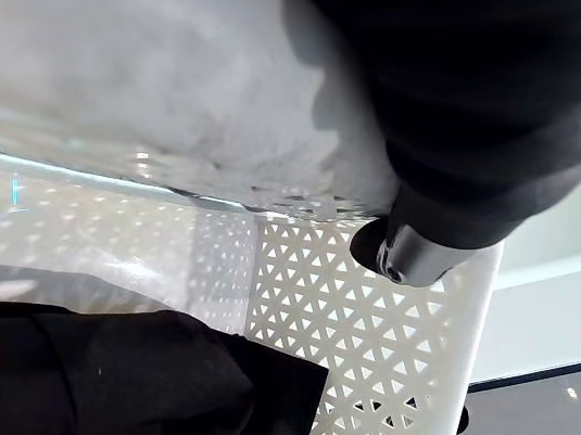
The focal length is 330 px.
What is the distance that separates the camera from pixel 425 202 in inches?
2.97

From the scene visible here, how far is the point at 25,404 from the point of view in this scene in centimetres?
11.5

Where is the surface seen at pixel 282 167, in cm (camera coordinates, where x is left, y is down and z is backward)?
(0.2, -1.1, -7.5)

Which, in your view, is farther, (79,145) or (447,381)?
(447,381)

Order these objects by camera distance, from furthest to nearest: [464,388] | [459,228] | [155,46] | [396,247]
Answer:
[464,388] → [396,247] → [459,228] → [155,46]

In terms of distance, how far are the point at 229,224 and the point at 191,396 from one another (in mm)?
129

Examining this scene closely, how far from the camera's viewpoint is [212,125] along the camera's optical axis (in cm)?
6.2

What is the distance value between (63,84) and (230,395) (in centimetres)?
17.1

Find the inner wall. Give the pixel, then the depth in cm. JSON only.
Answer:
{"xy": [331, 321], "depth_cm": 20.7}

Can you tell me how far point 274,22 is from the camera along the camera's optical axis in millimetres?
49

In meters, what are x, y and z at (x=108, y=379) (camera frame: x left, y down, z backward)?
(0.074, 0.066, -0.138)

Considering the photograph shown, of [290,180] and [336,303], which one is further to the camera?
[336,303]

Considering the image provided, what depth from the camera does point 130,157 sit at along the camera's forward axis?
6.8 cm

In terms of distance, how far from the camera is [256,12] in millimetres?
47

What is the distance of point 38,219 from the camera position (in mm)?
169

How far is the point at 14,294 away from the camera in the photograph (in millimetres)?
164

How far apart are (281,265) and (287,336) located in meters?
0.05

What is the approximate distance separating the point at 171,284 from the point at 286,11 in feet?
0.71
